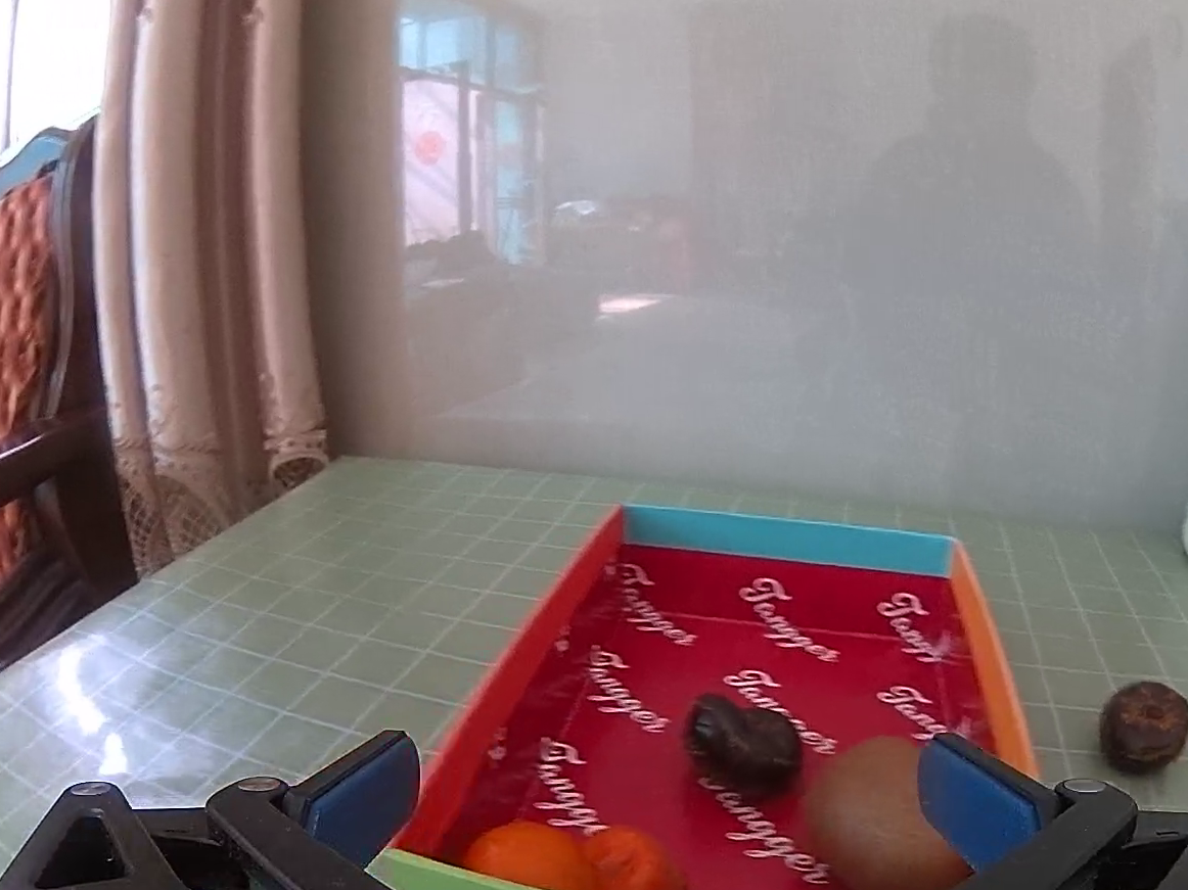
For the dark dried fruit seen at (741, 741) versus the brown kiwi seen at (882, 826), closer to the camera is the brown kiwi.
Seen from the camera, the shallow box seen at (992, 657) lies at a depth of 26 cm.
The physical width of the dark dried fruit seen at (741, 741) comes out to 4 cm.
